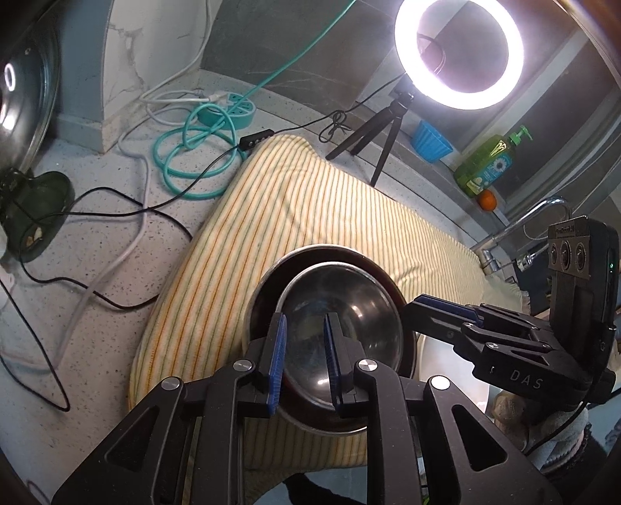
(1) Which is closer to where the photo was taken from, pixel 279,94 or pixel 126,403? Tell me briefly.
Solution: Going with pixel 126,403.
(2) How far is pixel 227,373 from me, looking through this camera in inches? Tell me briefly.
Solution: Its depth is about 2.9 inches.
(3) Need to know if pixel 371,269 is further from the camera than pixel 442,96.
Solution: no
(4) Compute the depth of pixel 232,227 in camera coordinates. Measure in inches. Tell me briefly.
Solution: 9.6 inches or so.
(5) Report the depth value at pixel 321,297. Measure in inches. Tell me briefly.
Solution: Estimated at 7.4 inches.
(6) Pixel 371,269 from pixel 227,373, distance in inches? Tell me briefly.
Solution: 5.9 inches
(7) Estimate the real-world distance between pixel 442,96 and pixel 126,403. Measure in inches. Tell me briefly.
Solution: 23.4 inches or so.
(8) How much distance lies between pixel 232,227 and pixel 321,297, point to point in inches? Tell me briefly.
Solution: It comes to 4.9 inches.
